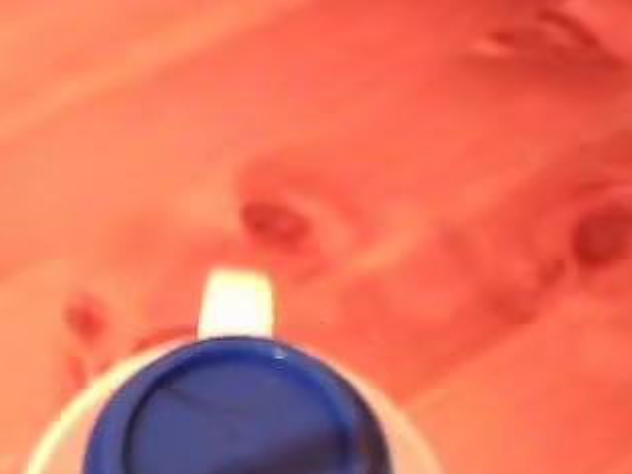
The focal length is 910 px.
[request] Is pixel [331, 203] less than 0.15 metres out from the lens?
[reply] No.
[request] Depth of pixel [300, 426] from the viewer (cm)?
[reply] It's roughly 10.8 centimetres from the lens.
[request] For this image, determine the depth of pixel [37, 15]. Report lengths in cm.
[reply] Estimated at 31.5 centimetres.
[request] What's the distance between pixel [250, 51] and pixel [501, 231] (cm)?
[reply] Straight line: 10.5 centimetres.
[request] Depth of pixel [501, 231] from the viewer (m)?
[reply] I'd say 0.307 metres.
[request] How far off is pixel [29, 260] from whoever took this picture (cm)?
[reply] Roughly 27.0 centimetres.
